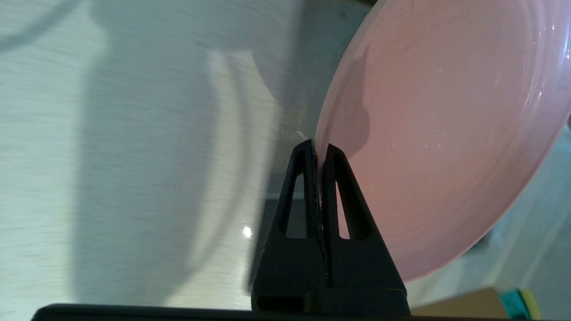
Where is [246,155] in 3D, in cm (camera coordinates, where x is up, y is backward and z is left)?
(0.8, -27.1, 3.7)

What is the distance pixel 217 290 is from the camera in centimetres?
30.7

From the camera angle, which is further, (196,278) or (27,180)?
(196,278)

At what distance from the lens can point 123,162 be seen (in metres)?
0.222

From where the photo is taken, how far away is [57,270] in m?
0.227

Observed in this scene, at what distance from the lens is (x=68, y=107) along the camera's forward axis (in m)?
0.194

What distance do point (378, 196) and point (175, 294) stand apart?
0.223 metres

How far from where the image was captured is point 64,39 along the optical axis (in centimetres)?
18.1

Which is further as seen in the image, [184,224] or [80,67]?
[184,224]

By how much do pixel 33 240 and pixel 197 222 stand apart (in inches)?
4.65

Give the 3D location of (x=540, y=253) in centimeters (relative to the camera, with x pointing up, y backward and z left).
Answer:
(-18.7, -60.9, -53.3)

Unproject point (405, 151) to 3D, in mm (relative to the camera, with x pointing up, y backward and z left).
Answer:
(9, -186, -76)

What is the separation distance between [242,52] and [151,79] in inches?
2.92

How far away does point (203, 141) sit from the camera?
0.810 feet

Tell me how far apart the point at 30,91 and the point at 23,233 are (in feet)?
0.338

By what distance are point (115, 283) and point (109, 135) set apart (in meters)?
0.134

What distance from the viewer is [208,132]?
0.808 ft

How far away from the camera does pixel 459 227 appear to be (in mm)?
220

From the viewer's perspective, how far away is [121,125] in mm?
212

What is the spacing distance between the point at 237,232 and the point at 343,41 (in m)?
0.217
